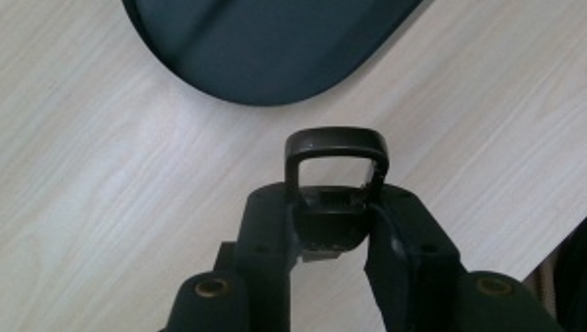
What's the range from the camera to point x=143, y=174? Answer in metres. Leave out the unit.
0.258
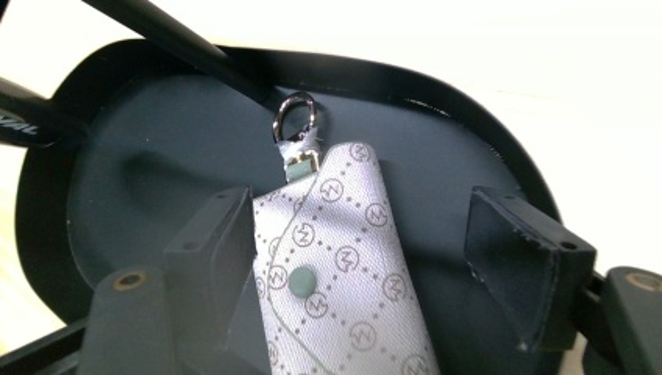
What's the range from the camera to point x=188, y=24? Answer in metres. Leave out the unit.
0.219
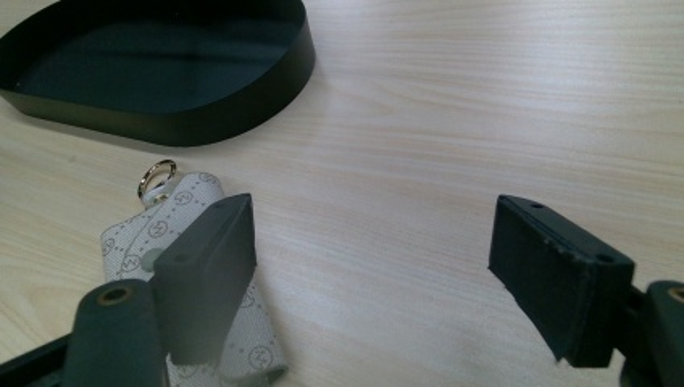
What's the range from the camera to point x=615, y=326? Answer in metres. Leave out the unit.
0.066
